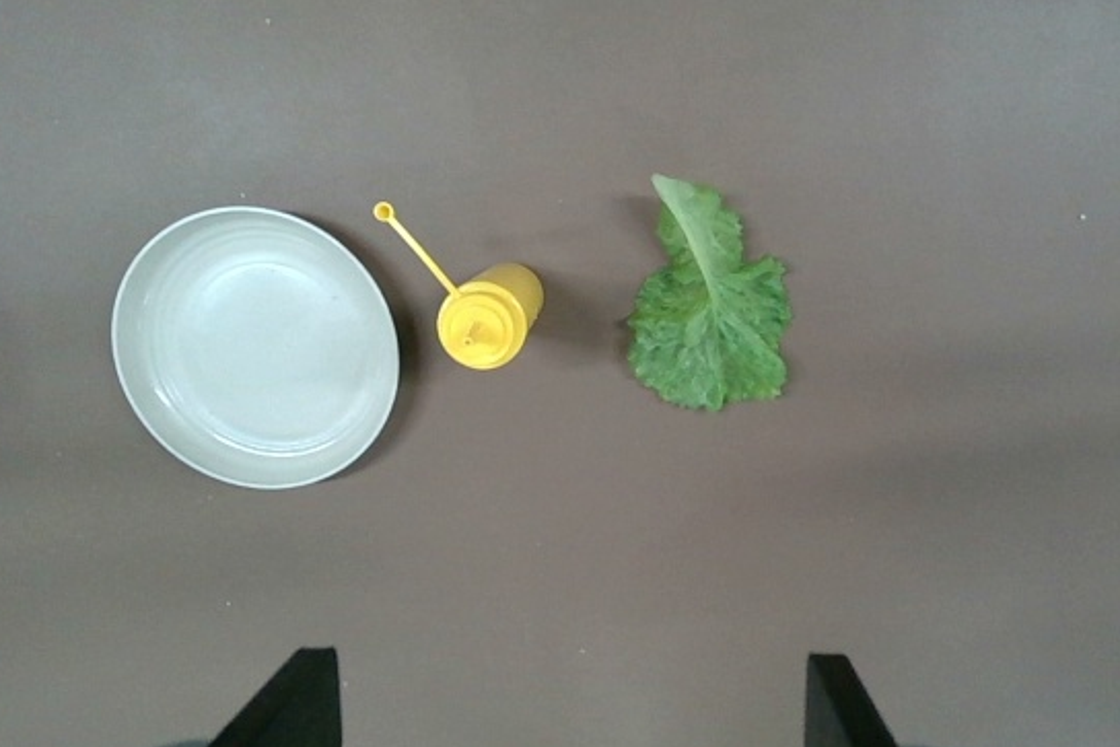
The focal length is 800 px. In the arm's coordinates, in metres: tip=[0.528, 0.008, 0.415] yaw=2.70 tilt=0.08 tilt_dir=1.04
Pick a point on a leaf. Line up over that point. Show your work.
Leaf: pixel (713, 315)
Spot straight below the gripper: (615, 351)
Gap right in the picture ≈ 0.068 m
Gap up in the picture ≈ 0.028 m
Picture right, in the arm's axes = (cos(yaw), sin(yaw)) = (cos(2.70), sin(2.70)) = (-0.904, 0.427)
Picture up, in the arm's axes = (-sin(yaw), cos(yaw)) = (-0.427, -0.904)
Move = gap right × picture right + gap up × picture up = 0.068 × (-0.904, 0.427) + 0.028 × (-0.427, -0.904) = (-0.073, 0.004) m
Target = tip + move = (0.528, 0.008) + (-0.073, 0.004) = (0.455, 0.012) m
Length of the move = √((-0.073)² + 0.004²) = 0.073 m
Lined up to begin with (within 0.02 m)? 0.073 ≥ 0.02, so no
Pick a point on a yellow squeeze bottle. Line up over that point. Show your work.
Yellow squeeze bottle: pixel (488, 315)
Spot straight below the gripper: (615, 351)
Gap right in the picture ≈ -0.063 m
Gap up in the picture ≈ 0.043 m
Picture right, in the arm's axes = (cos(yaw), sin(yaw)) = (cos(2.70), sin(2.70)) = (-0.904, 0.427)
Picture up, in the arm's axes = (-sin(yaw), cos(yaw)) = (-0.427, -0.904)
Move = gap right × picture right + gap up × picture up = -0.063 × (-0.904, 0.427) + 0.043 × (-0.427, -0.904) = (0.039, -0.066) m
Target = tip + move = (0.528, 0.008) + (0.039, -0.066) = (0.567, -0.058) m
Length of the move = √(0.039² + (-0.066)²) = 0.077 m
Lined up to begin with (within 0.02 m)? 0.077 ≥ 0.02, so no
